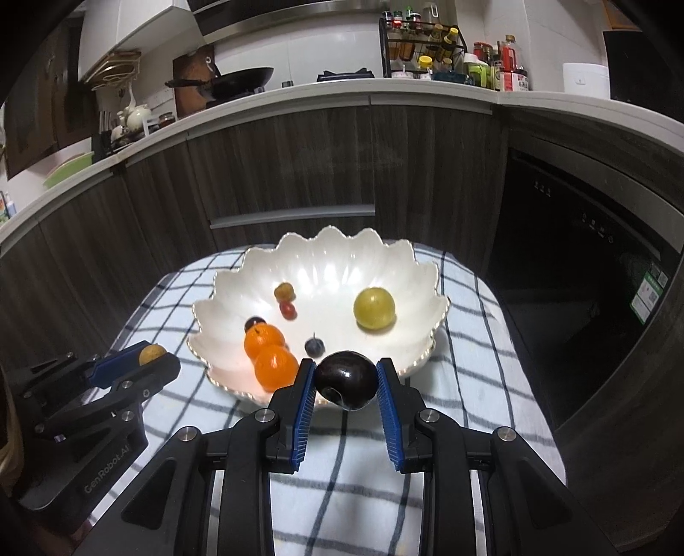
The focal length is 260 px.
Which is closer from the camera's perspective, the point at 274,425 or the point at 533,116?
the point at 274,425

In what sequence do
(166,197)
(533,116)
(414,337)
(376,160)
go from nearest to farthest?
(414,337) < (533,116) < (376,160) < (166,197)

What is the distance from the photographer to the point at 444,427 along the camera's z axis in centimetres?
6.7

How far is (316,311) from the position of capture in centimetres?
34.4

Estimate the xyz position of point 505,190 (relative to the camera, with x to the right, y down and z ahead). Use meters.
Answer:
(0.478, -0.311, 0.639)

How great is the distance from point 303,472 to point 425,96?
817 millimetres

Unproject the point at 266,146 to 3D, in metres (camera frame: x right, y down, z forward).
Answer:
(-0.232, -0.438, 0.670)

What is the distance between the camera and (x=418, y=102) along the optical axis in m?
0.557

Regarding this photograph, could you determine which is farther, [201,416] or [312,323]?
[312,323]

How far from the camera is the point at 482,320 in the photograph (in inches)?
11.75

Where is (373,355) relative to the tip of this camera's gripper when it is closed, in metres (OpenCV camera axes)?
(0.029, 0.028, 0.147)

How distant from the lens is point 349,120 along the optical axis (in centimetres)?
61.2

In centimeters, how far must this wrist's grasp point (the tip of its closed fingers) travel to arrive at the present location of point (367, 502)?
13.5

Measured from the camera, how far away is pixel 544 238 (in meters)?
0.480

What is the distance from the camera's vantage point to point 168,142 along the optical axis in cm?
63.2

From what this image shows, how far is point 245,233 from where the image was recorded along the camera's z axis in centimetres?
86.2

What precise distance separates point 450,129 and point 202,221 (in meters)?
0.877

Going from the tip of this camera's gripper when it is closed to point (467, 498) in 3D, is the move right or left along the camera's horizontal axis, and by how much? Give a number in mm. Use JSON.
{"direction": "right", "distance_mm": 26}

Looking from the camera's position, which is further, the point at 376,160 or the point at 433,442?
the point at 376,160

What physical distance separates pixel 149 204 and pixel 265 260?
83.1cm

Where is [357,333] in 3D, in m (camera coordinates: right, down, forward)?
(0.014, 0.045, 0.304)

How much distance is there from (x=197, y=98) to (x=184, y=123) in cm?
64.8

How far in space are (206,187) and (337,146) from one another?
461 mm

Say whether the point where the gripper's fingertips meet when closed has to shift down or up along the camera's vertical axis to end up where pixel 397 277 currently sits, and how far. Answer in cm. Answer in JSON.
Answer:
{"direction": "up", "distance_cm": 5.9}

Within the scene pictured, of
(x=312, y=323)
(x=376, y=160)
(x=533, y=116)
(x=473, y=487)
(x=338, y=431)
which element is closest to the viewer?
(x=473, y=487)

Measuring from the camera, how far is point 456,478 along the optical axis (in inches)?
1.85

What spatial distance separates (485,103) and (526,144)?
18.4 cm
